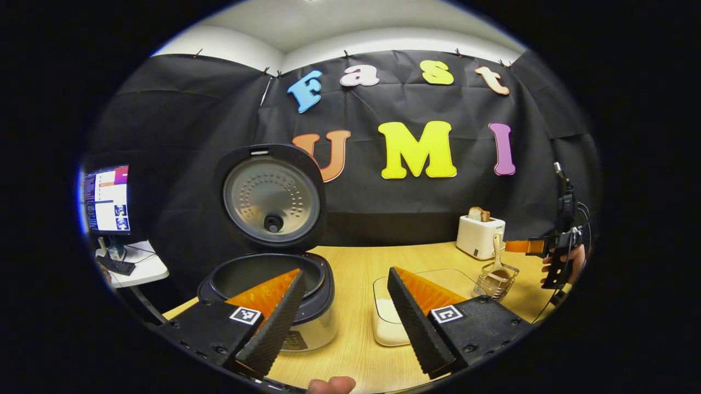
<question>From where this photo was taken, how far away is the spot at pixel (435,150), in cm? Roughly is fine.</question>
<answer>Around 65 centimeters</answer>
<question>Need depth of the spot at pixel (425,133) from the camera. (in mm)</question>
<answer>Around 653 millimeters</answer>
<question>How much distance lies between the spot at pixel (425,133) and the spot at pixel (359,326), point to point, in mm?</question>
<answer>Around 792 millimeters</answer>
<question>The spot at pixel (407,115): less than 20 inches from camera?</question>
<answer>No</answer>
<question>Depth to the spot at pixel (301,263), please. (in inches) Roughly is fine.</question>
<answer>Around 12 inches</answer>
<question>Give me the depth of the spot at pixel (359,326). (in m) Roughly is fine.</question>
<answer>Around 0.27 meters</answer>
